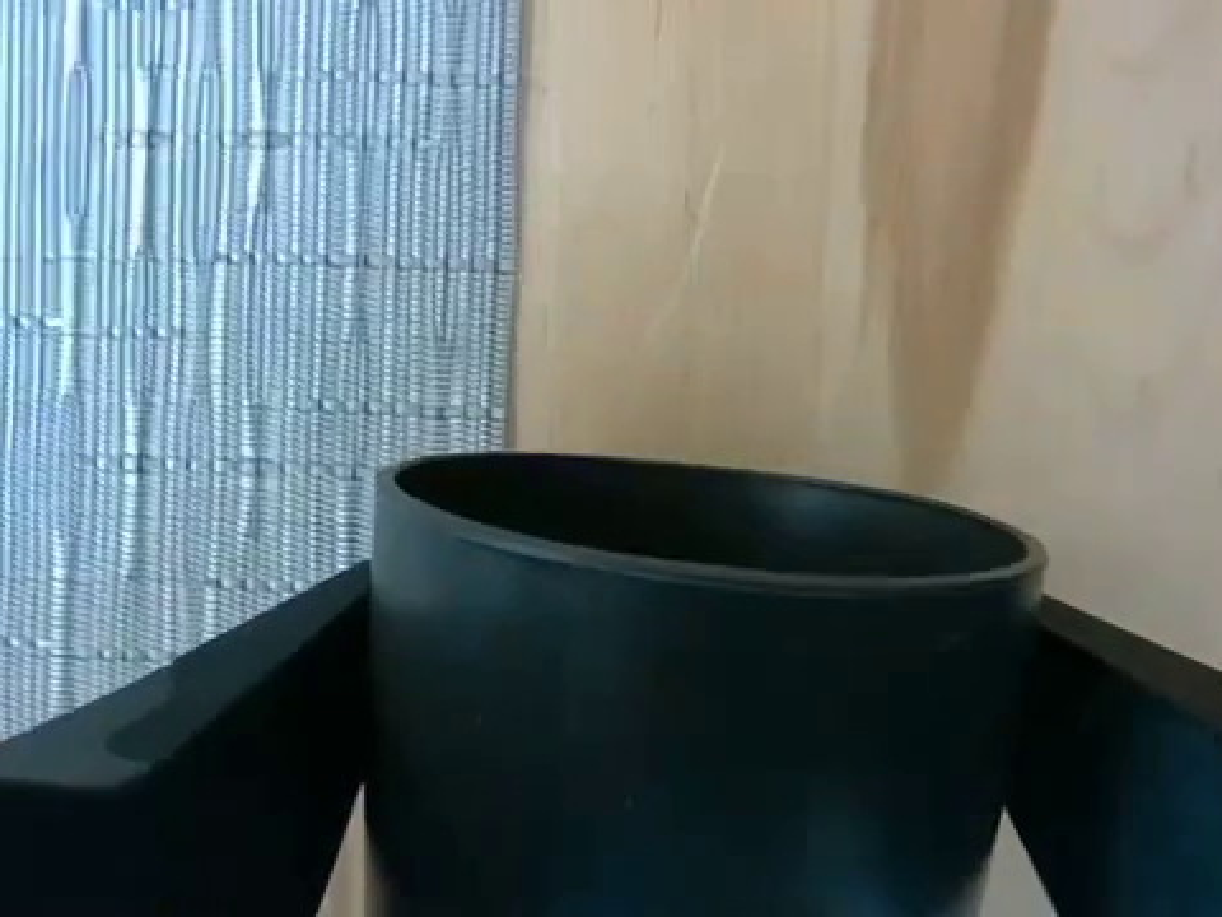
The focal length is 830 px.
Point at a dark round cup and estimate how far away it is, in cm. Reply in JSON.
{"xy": [701, 650], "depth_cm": 6.5}
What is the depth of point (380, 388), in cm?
14.9
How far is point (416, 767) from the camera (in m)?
0.078
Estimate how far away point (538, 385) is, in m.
0.149
